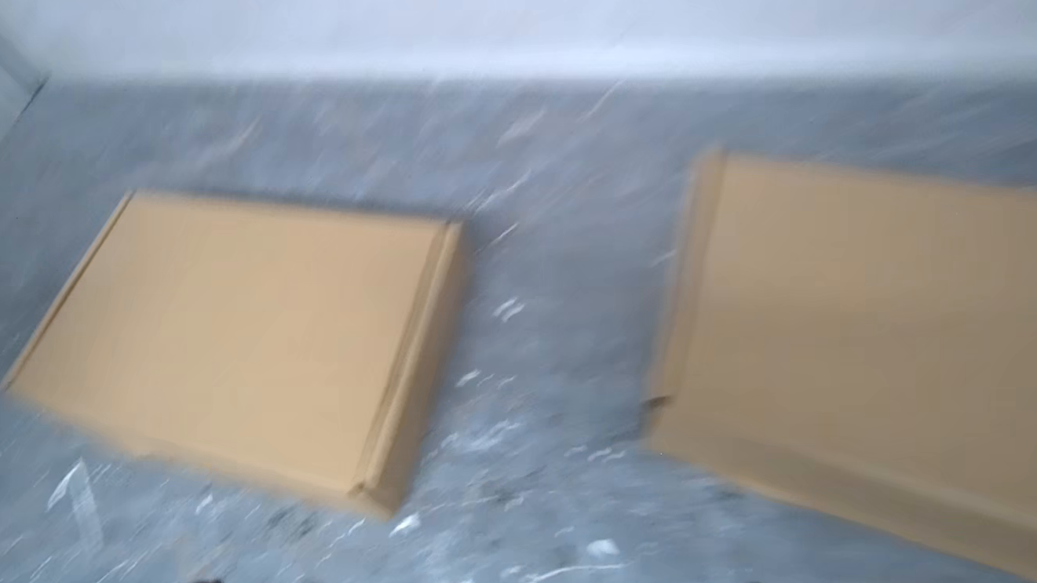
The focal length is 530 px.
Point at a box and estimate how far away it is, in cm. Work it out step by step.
Location: (976, 369)
Opposite edges: (954, 553), (997, 189)
Span in pixels = sqrt((997 - 954)**2 + (553 - 189)**2) = 367 px
Actual span ~ 17.2 cm
Distance from the camera = focal length * actual span / span in pixels = 530 * 17.2 / 367 = 24.8 cm
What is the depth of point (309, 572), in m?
0.306
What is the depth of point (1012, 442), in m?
0.220
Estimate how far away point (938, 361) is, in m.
0.240
